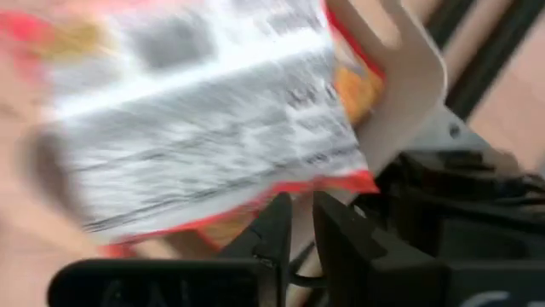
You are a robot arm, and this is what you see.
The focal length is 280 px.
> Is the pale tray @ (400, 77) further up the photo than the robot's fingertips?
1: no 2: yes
2
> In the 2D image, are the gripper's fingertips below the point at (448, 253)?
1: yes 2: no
2
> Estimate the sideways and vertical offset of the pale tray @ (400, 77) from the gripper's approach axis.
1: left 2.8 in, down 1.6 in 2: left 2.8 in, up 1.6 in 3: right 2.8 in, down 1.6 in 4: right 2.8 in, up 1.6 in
4
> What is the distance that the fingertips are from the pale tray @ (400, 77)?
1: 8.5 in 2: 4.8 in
2
